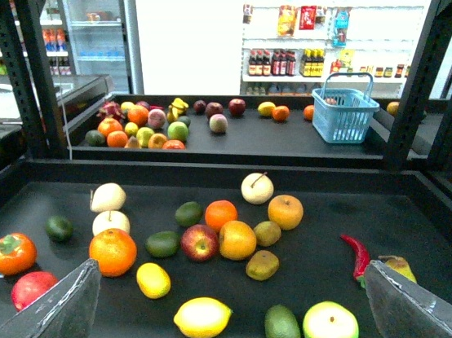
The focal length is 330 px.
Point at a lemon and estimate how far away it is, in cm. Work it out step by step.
Location: (203, 318)
Endpoints: (182, 305), (222, 331)
Size in the image = sqrt((222 - 182)**2 + (331 - 305)**2) = 48 px
True size ~ 8.0 cm
Distance from the camera = focal length * true size / size in the image = 330 * 8.0 / 48 = 55.0 cm
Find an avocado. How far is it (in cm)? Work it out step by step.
Location: (281, 330)
Endpoints: (265, 337), (299, 325)
Size in the image = sqrt((299 - 265)**2 + (337 - 325)**2) = 36 px
True size ~ 5.9 cm
Distance from the camera = focal length * true size / size in the image = 330 * 5.9 / 36 = 54.1 cm
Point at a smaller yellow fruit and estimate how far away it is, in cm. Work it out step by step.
Location: (152, 280)
Endpoints: (139, 267), (166, 294)
Size in the image = sqrt((166 - 139)**2 + (294 - 267)**2) = 38 px
True size ~ 7.7 cm
Distance from the camera = focal length * true size / size in the image = 330 * 7.7 / 38 = 66.9 cm
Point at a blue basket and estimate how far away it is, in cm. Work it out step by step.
Location: (343, 113)
Endpoints: (315, 108), (378, 108)
Size in the image = 378 - 315 = 63 px
True size ~ 28.3 cm
Distance from the camera = focal length * true size / size in the image = 330 * 28.3 / 63 = 148.2 cm
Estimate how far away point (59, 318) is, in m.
0.076
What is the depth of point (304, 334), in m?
0.536
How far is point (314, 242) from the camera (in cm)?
79.0
